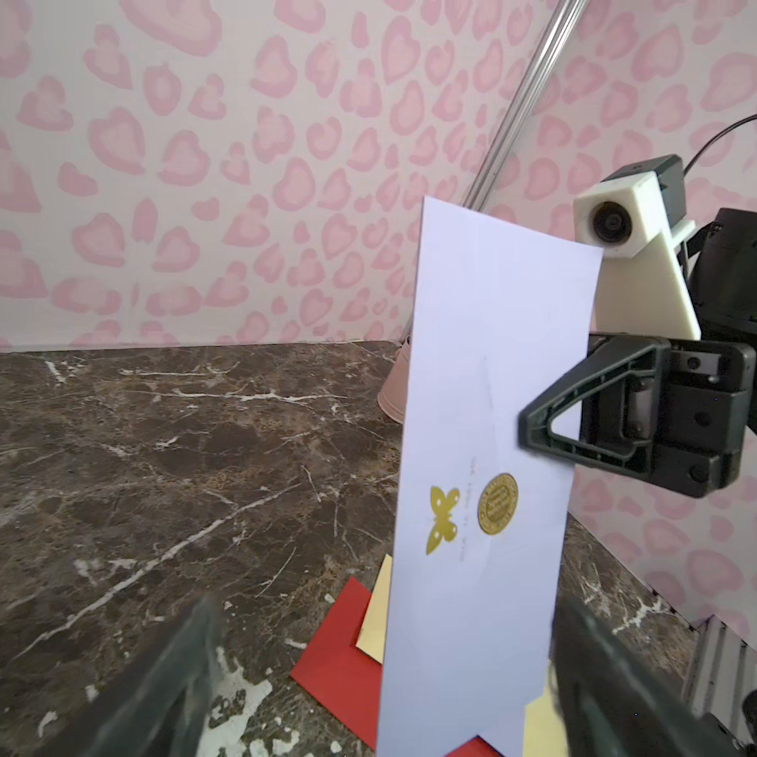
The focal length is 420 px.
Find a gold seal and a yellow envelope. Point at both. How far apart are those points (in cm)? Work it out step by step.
Gold seal: at (496, 503), depth ≈ 17.3 cm
Yellow envelope: at (543, 721), depth ≈ 40.5 cm
Gap in the image plane ≈ 28.1 cm
Depth gap = 40.5 - 17.3 = 23.2 cm
Distance = √(gap in the image plane² + depth gap²) = √(28.1² + 23.2²) = 36.4 cm
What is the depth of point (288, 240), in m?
0.670
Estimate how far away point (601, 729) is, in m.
0.078
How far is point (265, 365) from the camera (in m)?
0.668
